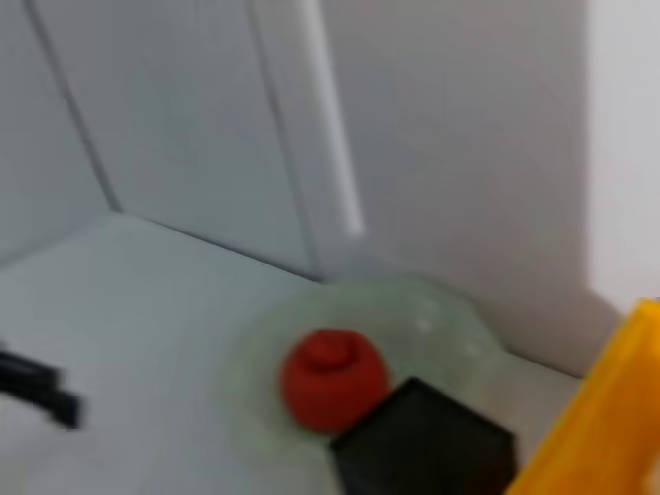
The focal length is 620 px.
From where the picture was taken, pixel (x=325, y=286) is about 567 millimetres away.
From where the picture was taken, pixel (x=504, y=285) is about 498 millimetres away.
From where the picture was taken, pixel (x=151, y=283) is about 708 millimetres away.
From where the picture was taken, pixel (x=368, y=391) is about 477 millimetres away.
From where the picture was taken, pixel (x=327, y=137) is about 541 millimetres away.
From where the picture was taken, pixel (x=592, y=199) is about 411 millimetres away.
